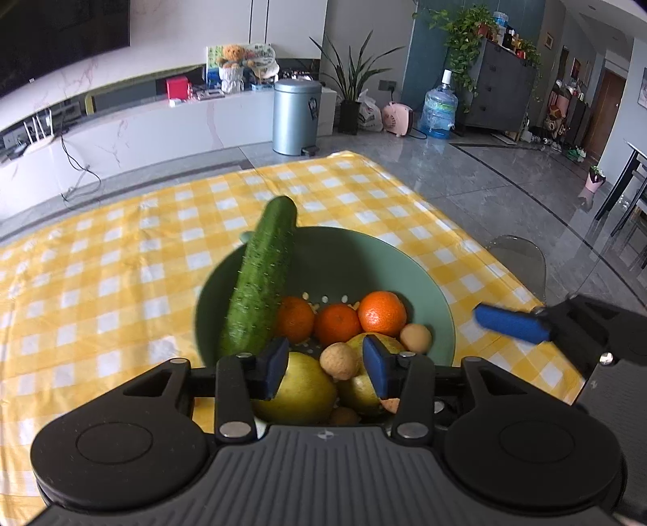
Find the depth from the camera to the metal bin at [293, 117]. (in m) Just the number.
1.410
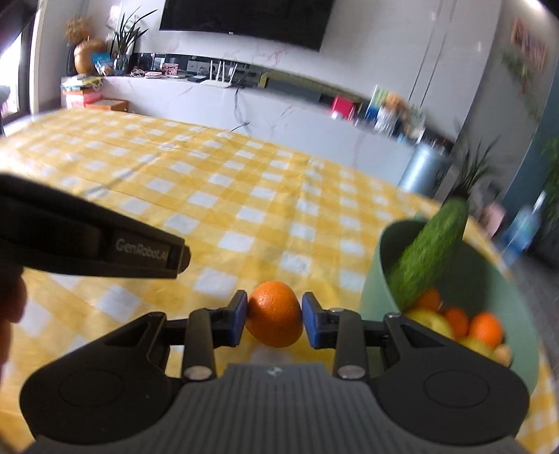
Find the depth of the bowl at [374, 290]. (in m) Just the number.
0.159
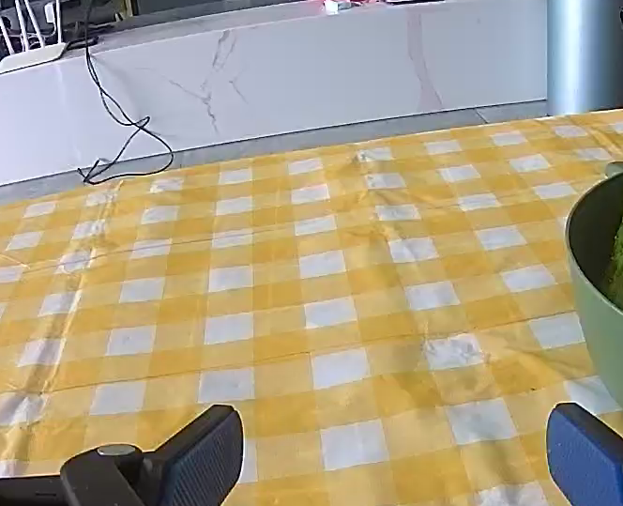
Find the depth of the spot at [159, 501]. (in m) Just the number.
0.106
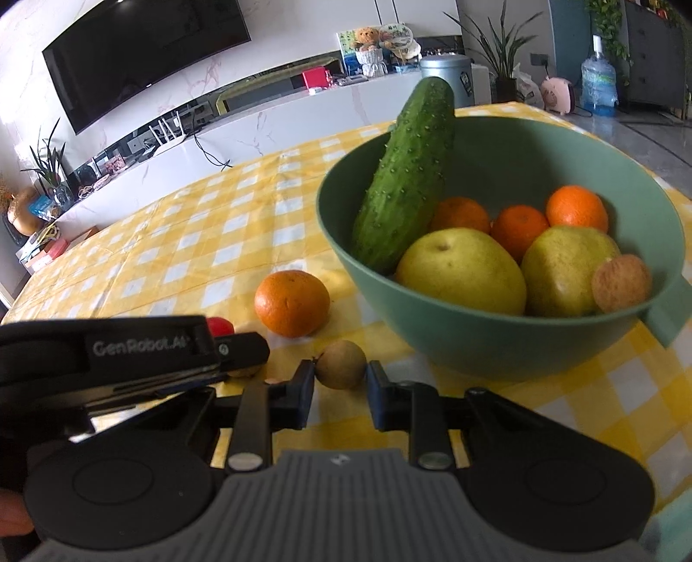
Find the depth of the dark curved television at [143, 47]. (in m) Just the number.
1.110
